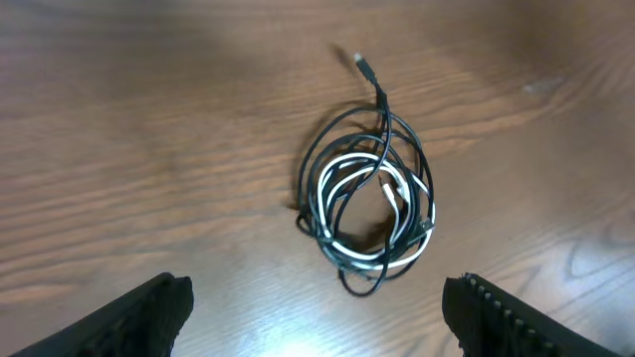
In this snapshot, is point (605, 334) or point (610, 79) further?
point (610, 79)

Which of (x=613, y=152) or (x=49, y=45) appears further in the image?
(x=613, y=152)

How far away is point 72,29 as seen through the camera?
0.27m

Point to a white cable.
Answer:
(341,184)

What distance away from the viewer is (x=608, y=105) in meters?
0.50

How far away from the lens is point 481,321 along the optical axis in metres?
0.08

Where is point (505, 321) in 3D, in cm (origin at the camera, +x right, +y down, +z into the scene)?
(4.3, 3.3, 7.3)

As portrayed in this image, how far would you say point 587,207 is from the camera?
18.03 inches

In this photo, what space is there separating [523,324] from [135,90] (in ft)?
1.04

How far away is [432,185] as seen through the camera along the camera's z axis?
358mm

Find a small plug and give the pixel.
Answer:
(362, 67)

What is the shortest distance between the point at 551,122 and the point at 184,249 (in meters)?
0.50

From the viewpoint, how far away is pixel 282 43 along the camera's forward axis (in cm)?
33.4

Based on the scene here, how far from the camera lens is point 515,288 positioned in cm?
40.0

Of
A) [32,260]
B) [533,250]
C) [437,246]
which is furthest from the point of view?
[533,250]

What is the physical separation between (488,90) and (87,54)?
44.5 centimetres

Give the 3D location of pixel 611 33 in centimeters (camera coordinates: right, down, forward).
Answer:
(48.0, -23.7, 51.9)

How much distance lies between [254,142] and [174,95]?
83 mm

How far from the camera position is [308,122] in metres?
0.33
